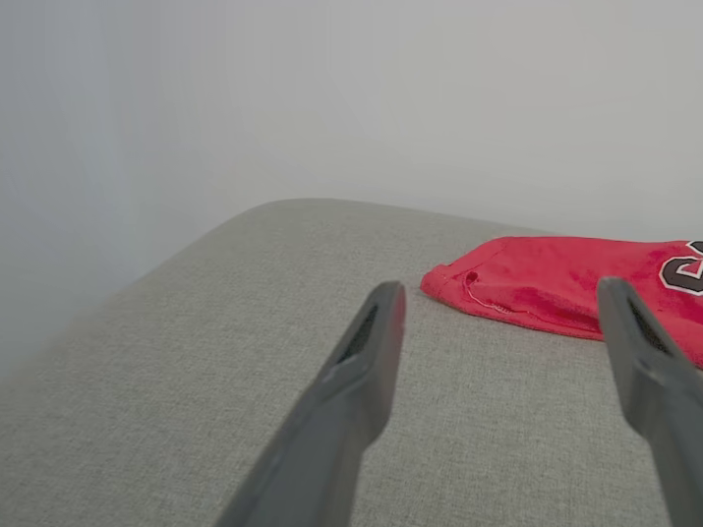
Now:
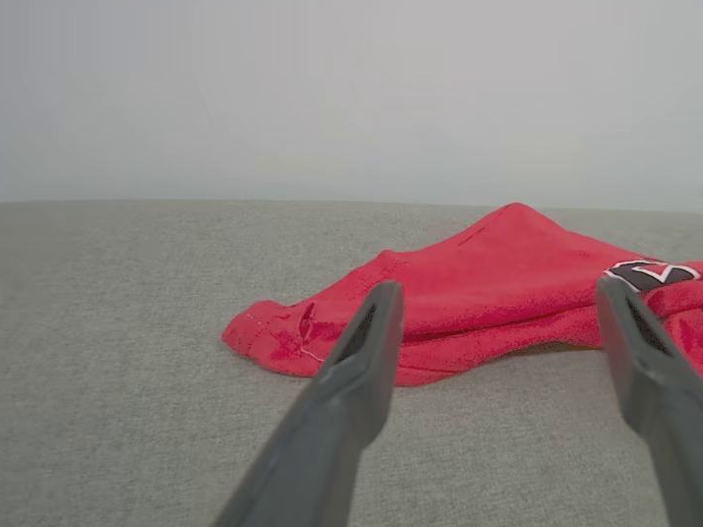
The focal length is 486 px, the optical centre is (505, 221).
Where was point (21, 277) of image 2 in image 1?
[371, 240]
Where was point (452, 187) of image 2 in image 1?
[657, 236]
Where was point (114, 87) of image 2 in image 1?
[425, 124]
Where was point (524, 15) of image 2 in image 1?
out of view
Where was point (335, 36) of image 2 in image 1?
[586, 100]
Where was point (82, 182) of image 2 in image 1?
[386, 189]
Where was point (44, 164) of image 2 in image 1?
[367, 173]
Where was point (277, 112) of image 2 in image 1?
[529, 155]
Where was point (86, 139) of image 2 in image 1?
[397, 158]
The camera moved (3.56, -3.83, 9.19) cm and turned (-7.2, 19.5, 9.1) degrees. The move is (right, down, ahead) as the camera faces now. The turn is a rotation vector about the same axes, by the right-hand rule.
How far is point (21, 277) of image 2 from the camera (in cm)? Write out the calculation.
In image 1: (371, 240)
Lens distortion: too large to triangulate
Depth by eye ≈ 28.8 cm
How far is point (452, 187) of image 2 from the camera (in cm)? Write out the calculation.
In image 1: (657, 236)
Lens distortion: small
Without the rotation = (657, 236) rotated by (7.2, -19.5, -9.1) degrees = (483, 165)
Shift in x = 483 - 452 = 31 px
Pixels from centre = 483 - 505 = -22 px
Depth = (focal length · move right - pixels from centre · move ahead) / shift = (486 · 3.56 - (-22) · 9.19) / 31 = (1730.16 - (-202.18)) / 31 = 1932.34 / 31 = 62.3 cm
